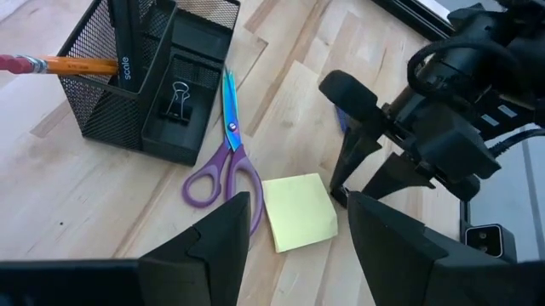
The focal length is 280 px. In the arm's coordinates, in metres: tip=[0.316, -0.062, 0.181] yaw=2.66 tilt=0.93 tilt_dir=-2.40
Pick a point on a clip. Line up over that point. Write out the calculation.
Clip: pixel (177, 97)
Where the gripper would land: (204, 263)
Gap right in the image ≈ -0.053 m
Gap up in the image ≈ 0.165 m
Image right, in the arm's axes = (cos(yaw), sin(yaw)) = (cos(2.66), sin(2.66)) = (-0.886, 0.463)
Image up, in the arm's axes = (-sin(yaw), cos(yaw)) = (-0.463, -0.886)
Move = gap right × image right + gap up × image up = -0.053 × (-0.886, 0.463) + 0.165 × (-0.463, -0.886) = (-0.029, -0.171) m
Target = tip + move = (0.316, -0.062) + (-0.029, -0.171) = (0.287, -0.233) m
Length of the move = √((-0.029)² + (-0.171)²) = 0.173 m
Lined up already (within 0.02 m)? 0.173 ≥ 0.02, so no
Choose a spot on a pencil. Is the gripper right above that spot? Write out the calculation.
Pencil: pixel (59, 63)
Where the gripper would land: (204, 263)
Gap right in the image ≈ -0.125 m
Gap up in the image ≈ 0.097 m
Image right, in the arm's axes = (cos(yaw), sin(yaw)) = (cos(2.66), sin(2.66)) = (-0.886, 0.463)
Image up, in the arm's axes = (-sin(yaw), cos(yaw)) = (-0.463, -0.886)
Move = gap right × image right + gap up × image up = -0.125 × (-0.886, 0.463) + 0.097 × (-0.463, -0.886) = (0.066, -0.144) m
Target = tip + move = (0.316, -0.062) + (0.066, -0.144) = (0.382, -0.206) m
Length of the move = √(0.066² + (-0.144)²) = 0.158 m
Lined up (within 0.02 m)? 0.158 ≥ 0.02, so no
